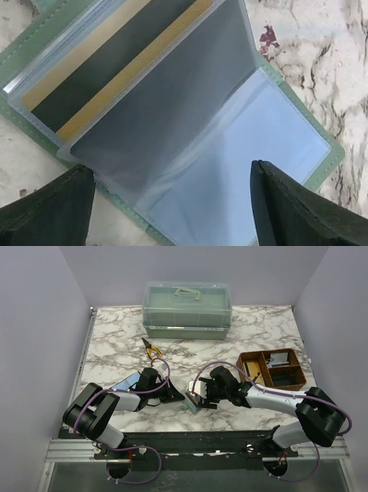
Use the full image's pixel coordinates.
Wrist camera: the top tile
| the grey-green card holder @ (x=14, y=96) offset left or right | 6 cm to the left |
